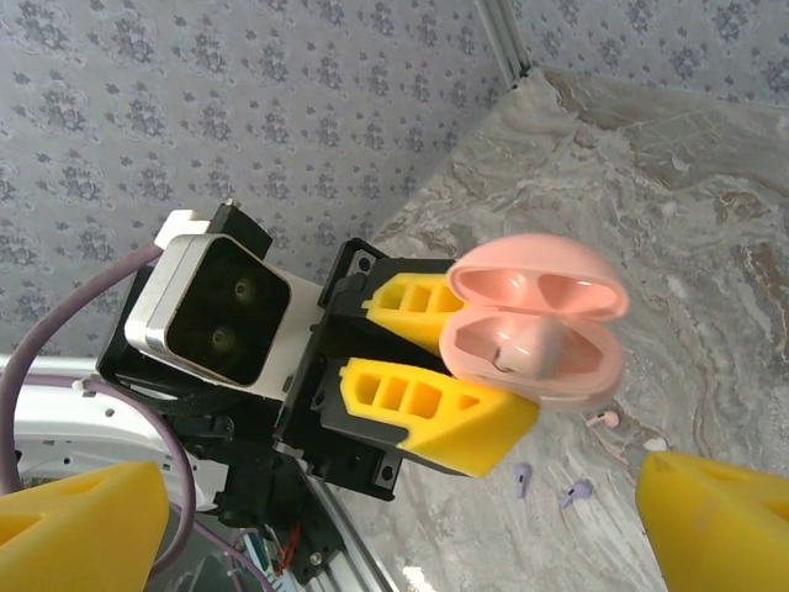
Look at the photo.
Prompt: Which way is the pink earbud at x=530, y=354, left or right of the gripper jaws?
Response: Right, no doubt.

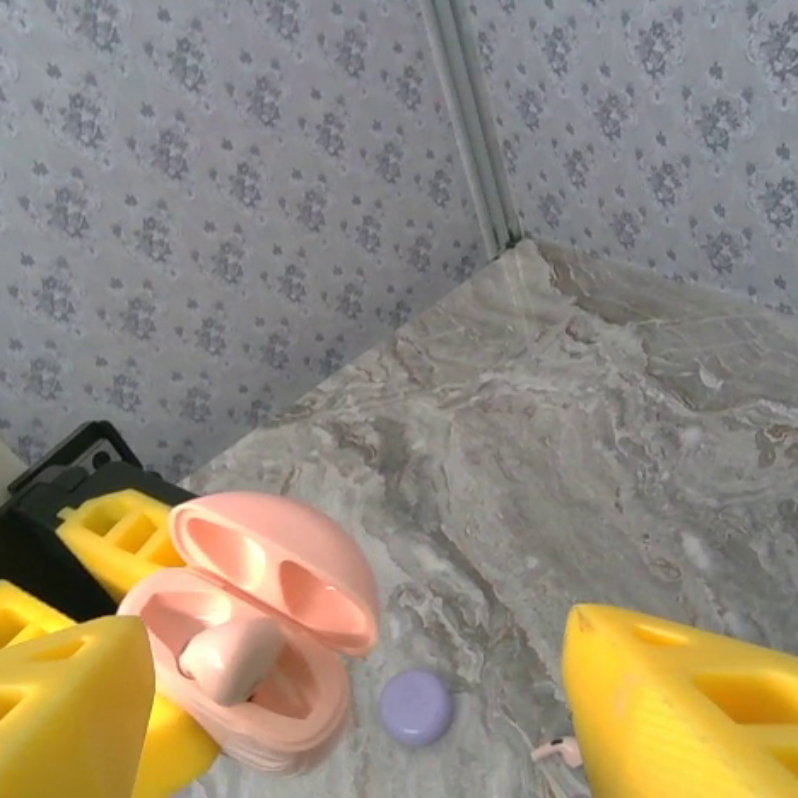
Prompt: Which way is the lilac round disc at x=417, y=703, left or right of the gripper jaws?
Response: Right, no doubt.

